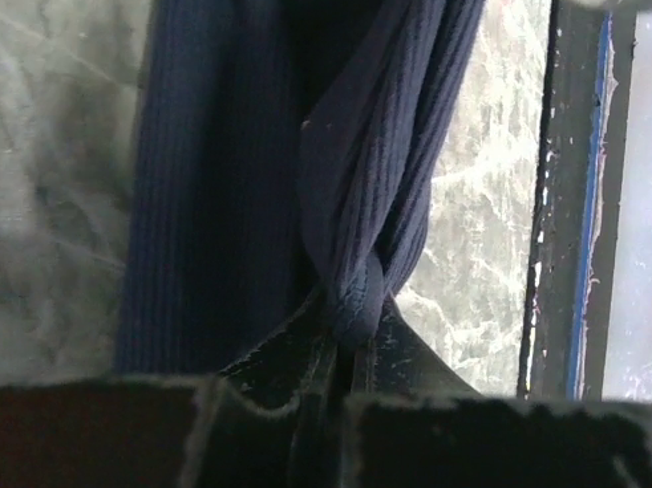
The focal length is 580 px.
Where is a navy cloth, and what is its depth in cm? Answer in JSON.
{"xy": [312, 48], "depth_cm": 15.3}
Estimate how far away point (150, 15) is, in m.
0.126
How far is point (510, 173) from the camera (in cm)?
26.7
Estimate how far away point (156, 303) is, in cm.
13.2
